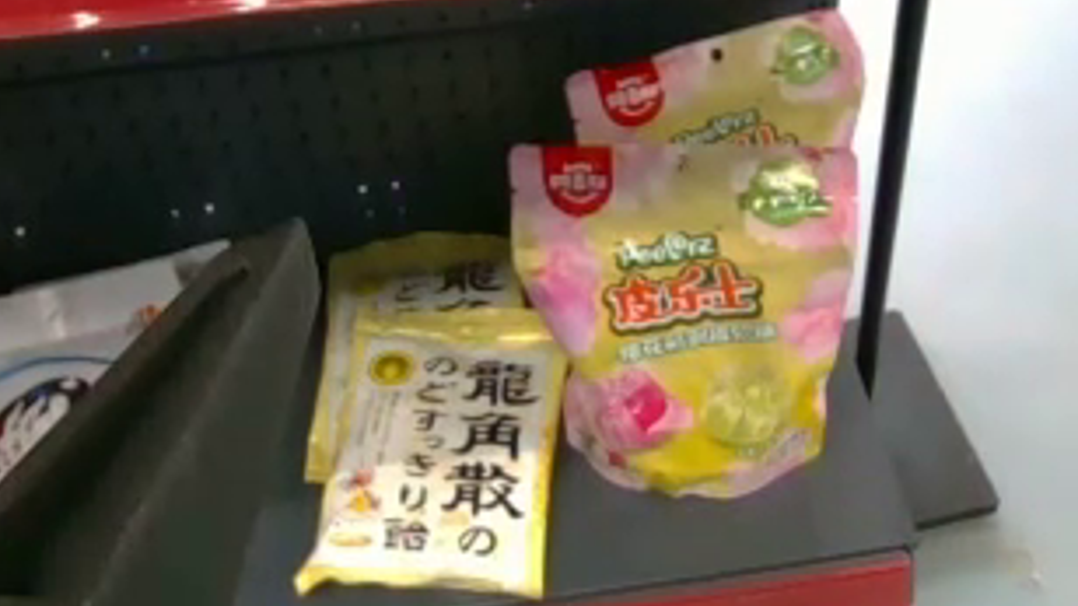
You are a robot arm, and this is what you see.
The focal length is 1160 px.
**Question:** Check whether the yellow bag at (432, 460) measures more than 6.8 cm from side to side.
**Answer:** yep

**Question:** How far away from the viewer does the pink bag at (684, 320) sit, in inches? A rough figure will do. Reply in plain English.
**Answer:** The camera sees the pink bag at (684, 320) at a depth of 23 in.

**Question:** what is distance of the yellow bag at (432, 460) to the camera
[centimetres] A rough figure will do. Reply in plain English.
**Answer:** Relative to the camera, the yellow bag at (432, 460) sits at a depth of 65 cm.

